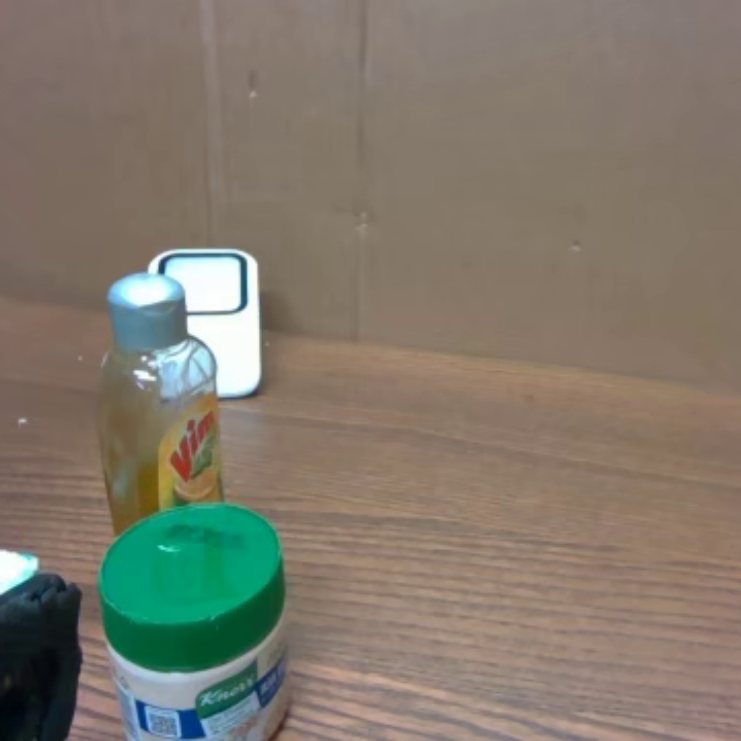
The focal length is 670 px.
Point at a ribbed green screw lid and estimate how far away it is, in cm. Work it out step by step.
Pixel: (194, 589)
Opposite edges: (101, 597), (283, 578)
Size in pixels = √((283 - 101)² + (597 - 578)²) = 183 px
Actual size ≈ 6.2 cm
Depth = focal length × actual size / size in pixels = 670 × 6.2 / 183 = 22.7 cm
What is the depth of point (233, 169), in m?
0.61
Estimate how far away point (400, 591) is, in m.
0.35
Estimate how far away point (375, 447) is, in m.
0.48
